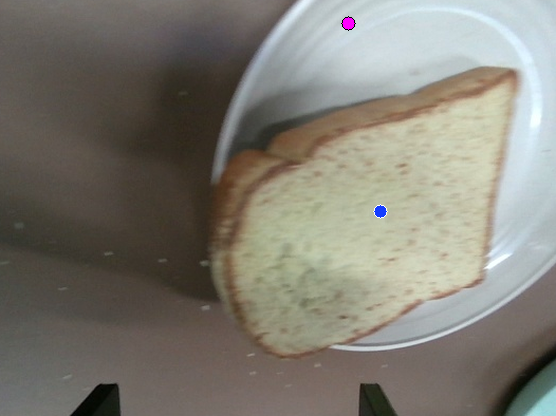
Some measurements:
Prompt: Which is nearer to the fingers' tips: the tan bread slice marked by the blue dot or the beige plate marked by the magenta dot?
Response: tan bread slice

